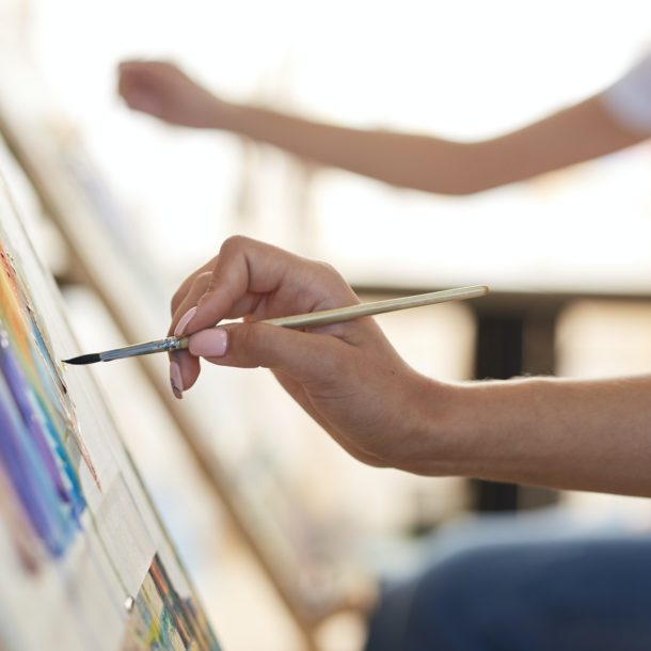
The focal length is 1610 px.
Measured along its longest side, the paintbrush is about 19 cm.
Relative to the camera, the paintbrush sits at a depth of 71 cm.
